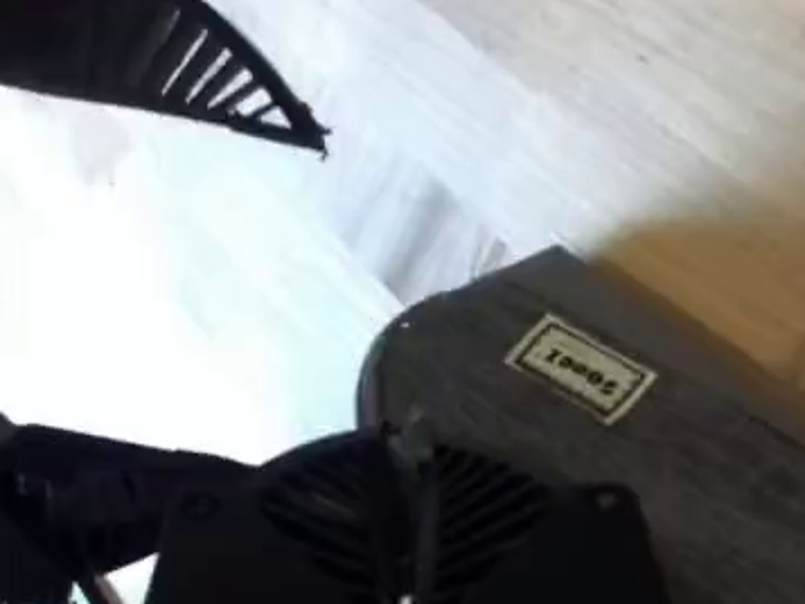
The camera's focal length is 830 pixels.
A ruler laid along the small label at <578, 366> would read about 4 cm.
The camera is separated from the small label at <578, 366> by 23 cm.
